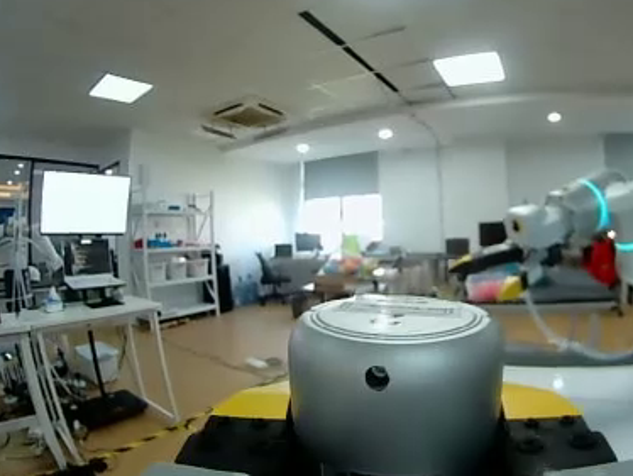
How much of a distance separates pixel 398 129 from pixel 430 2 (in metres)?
2.583

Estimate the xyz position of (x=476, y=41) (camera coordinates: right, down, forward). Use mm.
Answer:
(1224, -1631, 2403)

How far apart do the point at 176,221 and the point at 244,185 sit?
4.655ft

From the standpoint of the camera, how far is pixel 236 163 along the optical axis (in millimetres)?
5801

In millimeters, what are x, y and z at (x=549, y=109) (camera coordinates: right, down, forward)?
(2620, -1528, 3318)

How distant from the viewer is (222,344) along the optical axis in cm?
355.1

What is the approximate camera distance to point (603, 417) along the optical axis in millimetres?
371

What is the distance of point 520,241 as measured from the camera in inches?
20.56

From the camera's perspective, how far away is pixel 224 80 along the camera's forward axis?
3.250m

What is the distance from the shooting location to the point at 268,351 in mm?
3338

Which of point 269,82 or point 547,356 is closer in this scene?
point 547,356

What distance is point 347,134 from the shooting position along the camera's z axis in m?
4.795

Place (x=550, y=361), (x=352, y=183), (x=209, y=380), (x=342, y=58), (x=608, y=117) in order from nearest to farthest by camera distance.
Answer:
1. (x=550, y=361)
2. (x=209, y=380)
3. (x=342, y=58)
4. (x=608, y=117)
5. (x=352, y=183)

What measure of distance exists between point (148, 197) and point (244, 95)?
2.038 m

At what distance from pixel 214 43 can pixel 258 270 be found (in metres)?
4.101

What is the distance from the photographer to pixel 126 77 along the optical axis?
2.894 metres

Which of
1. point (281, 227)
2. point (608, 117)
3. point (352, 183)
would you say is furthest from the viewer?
point (281, 227)

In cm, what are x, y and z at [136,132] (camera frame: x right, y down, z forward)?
(-258.6, -139.0, 440.9)

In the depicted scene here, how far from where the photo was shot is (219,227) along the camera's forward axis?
5.519 m

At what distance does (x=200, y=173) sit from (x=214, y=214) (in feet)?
2.156

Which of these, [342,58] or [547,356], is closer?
[547,356]

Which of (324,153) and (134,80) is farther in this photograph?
(324,153)

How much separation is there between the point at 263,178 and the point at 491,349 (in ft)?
20.697
